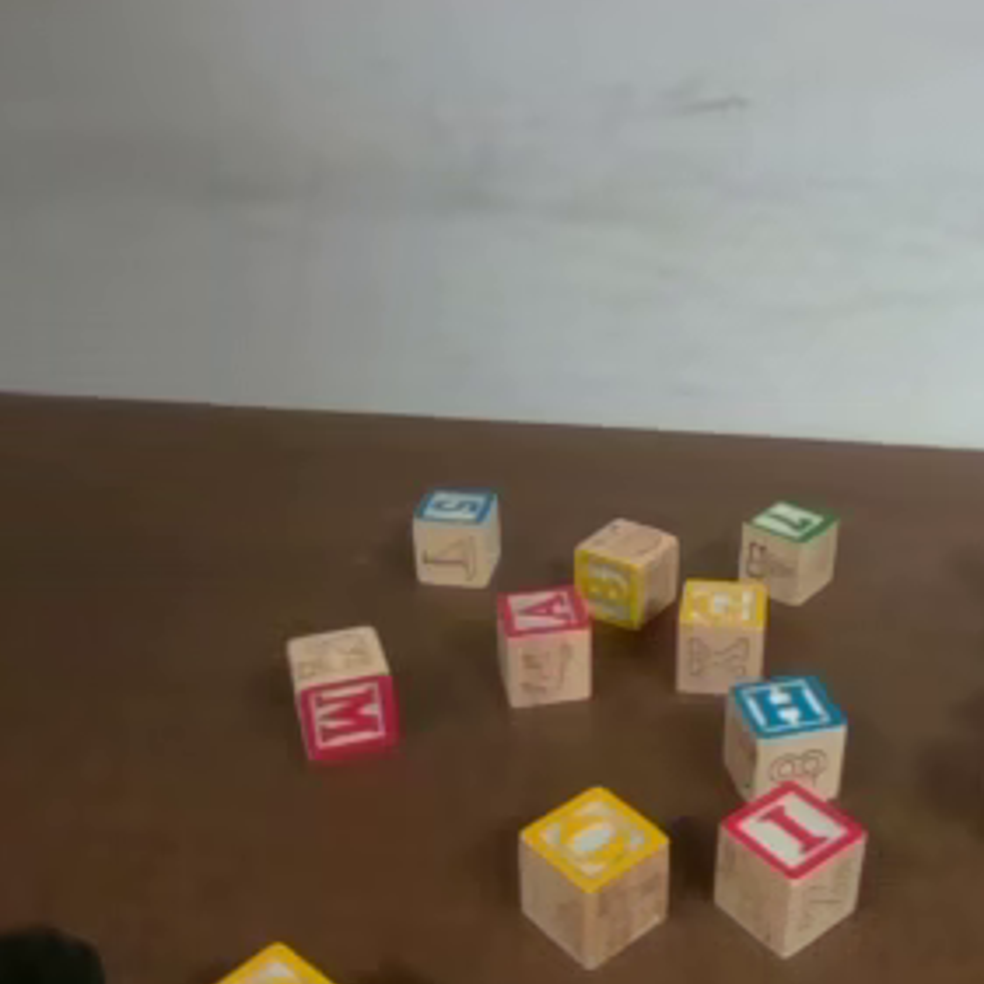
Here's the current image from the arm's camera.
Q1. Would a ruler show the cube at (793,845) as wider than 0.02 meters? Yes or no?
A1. Yes

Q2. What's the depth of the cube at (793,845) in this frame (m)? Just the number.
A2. 0.312

